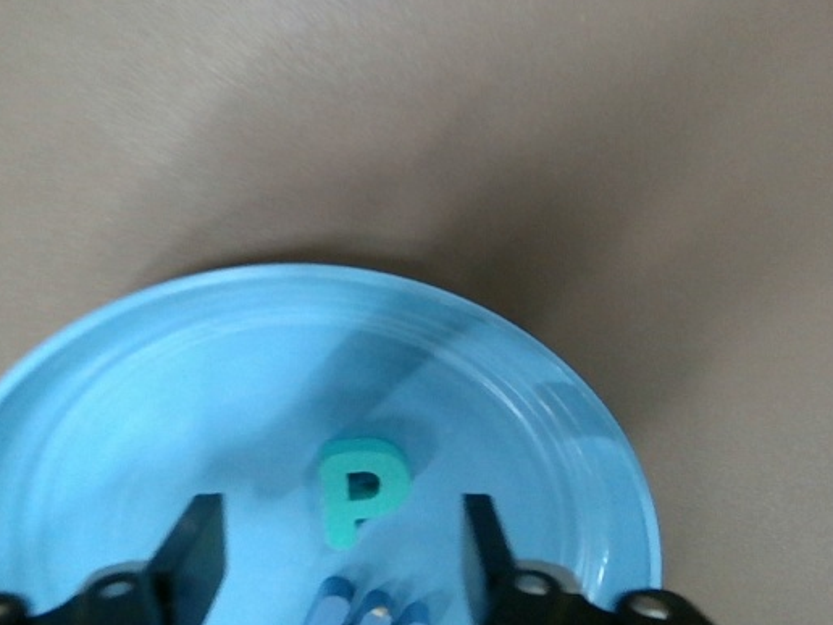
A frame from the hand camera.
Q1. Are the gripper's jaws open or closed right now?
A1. The jaws are open, with a wide gap between them.

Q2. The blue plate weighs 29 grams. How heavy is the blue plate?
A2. 29 grams

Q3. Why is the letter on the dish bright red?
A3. It isn't red; the letter is a teal green.

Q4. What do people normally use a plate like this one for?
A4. It is normally used for serving or holding food.

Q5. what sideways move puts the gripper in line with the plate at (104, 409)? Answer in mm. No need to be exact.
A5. 63 to the left

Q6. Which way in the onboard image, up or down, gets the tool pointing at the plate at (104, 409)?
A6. up

